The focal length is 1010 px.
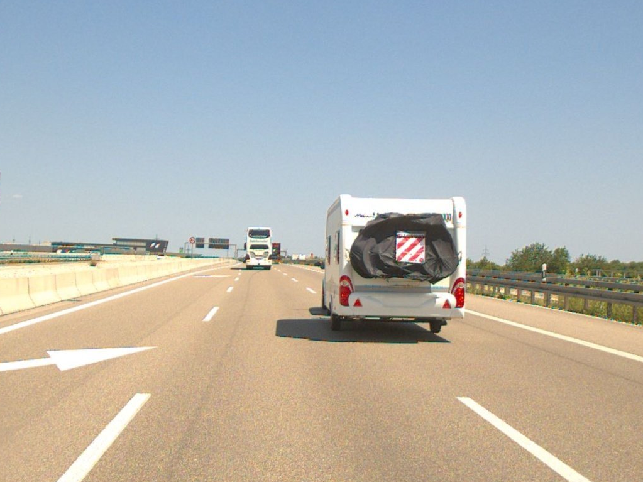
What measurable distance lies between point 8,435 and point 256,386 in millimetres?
3840

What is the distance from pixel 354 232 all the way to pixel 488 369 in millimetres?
3940

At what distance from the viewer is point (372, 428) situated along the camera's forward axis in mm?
9045

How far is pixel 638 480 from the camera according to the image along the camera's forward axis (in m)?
7.13

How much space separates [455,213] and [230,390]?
656 cm

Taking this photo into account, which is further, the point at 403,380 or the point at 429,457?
the point at 403,380

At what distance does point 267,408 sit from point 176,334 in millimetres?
8877

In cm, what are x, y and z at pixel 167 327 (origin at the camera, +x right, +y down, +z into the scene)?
(-311, 167, 2045)

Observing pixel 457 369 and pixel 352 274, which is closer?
pixel 457 369

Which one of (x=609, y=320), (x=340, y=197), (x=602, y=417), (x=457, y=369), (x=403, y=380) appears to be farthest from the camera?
(x=609, y=320)

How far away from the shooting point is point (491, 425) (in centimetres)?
925

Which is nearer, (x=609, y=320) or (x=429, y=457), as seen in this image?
(x=429, y=457)

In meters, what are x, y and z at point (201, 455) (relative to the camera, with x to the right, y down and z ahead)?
(-0.90, 1.55, 7.64)

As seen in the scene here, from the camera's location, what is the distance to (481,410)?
33.3ft

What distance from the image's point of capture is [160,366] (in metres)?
13.6

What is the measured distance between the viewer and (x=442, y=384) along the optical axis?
39.8 feet

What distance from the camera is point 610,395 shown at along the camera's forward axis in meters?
11.4

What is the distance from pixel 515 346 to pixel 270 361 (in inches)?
196

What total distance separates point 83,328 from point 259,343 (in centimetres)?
459

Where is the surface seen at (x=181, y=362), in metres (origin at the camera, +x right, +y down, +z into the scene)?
(-1.96, 1.62, 14.19)

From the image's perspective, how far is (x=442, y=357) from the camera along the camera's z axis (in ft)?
50.9

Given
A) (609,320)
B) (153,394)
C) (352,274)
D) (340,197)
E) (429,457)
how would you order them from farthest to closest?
(609,320) > (340,197) > (352,274) > (153,394) > (429,457)

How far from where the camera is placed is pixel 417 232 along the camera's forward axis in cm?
1651
